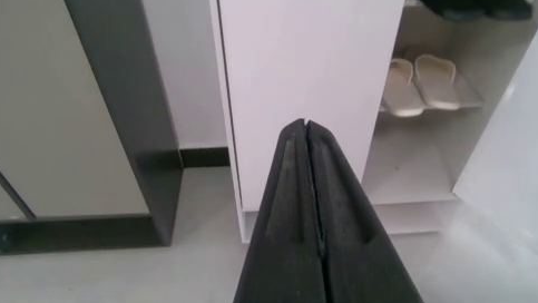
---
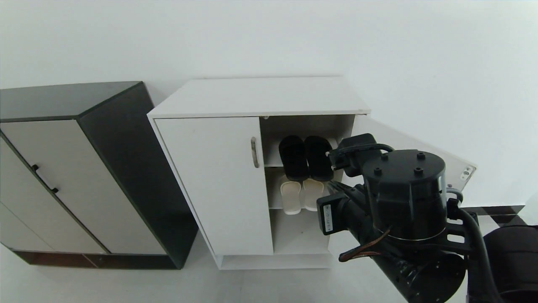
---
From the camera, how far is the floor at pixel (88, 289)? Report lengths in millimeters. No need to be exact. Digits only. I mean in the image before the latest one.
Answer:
737
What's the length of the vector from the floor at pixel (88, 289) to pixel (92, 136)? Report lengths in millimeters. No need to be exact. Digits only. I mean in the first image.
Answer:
350
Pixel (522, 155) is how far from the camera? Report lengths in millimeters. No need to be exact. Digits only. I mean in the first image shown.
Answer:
579
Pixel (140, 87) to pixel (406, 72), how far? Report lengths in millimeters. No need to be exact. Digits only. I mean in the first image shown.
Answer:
490
